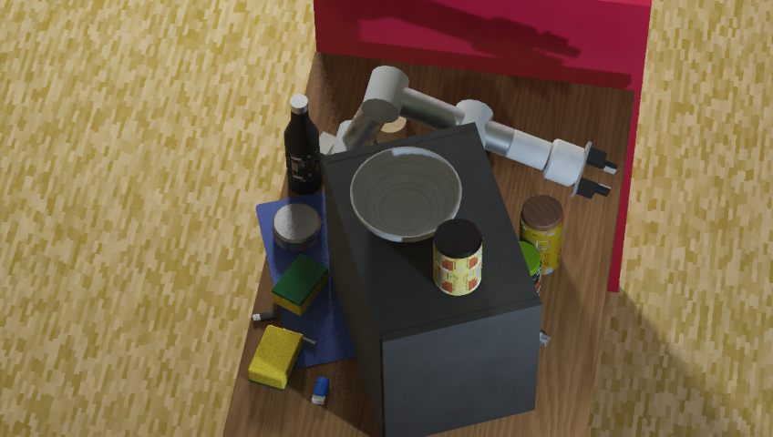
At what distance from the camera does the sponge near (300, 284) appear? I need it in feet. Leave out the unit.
13.2
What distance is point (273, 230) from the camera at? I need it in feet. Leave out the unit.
13.5
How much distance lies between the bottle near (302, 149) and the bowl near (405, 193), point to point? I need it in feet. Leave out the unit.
1.1
